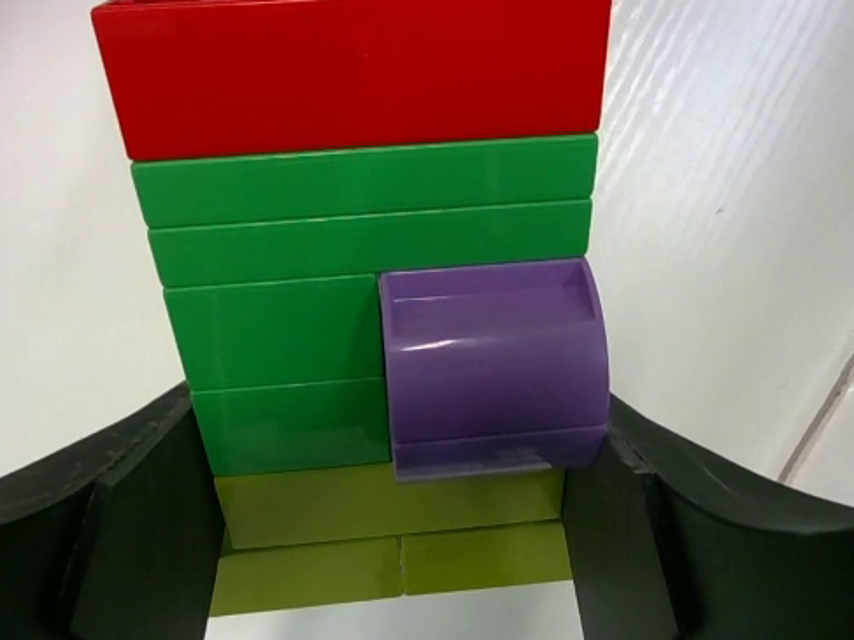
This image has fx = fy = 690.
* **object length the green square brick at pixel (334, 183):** 0.063 m
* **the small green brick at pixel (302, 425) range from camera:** 0.115 m
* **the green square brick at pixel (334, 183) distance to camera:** 0.095 m
